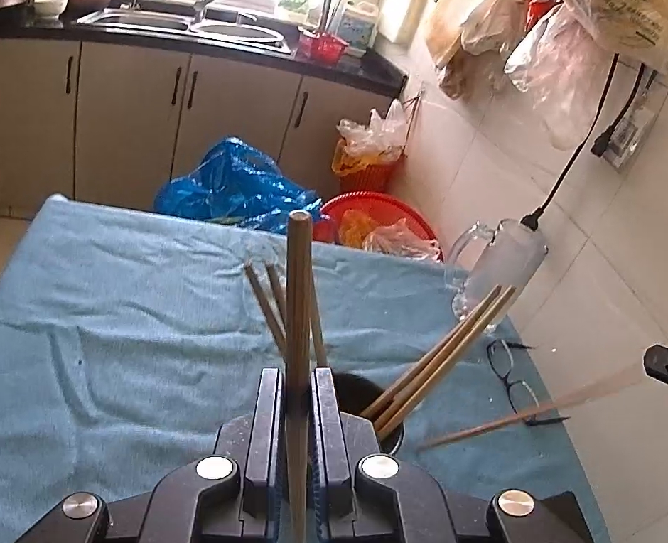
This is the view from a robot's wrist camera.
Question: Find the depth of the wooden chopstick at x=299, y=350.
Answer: Looks like 4.7in.

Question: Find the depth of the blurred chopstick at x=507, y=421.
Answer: Looks like 18.1in.

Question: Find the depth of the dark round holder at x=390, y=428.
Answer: Looks like 12.2in.

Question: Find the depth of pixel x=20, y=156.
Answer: Looks like 49.0in.

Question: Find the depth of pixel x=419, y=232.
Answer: Looks like 40.9in.

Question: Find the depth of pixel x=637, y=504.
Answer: Looks like 18.3in.

